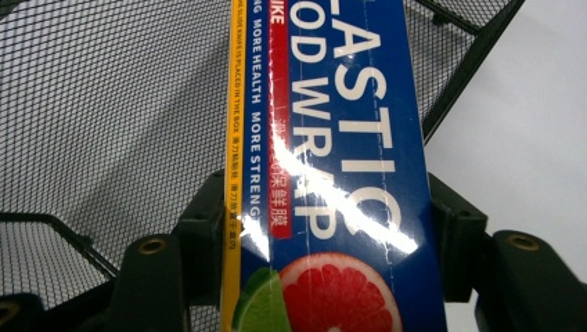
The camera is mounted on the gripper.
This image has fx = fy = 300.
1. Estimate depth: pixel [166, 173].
0.223 metres
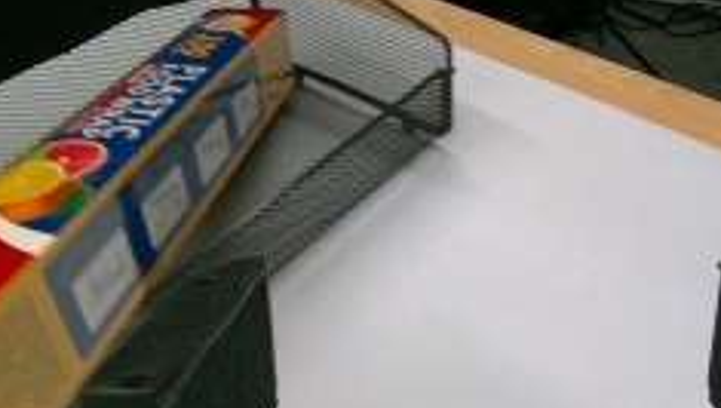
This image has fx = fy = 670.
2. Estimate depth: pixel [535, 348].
0.315 metres
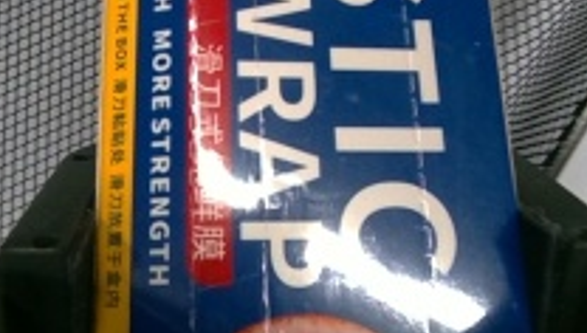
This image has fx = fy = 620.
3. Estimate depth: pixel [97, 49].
0.191 metres
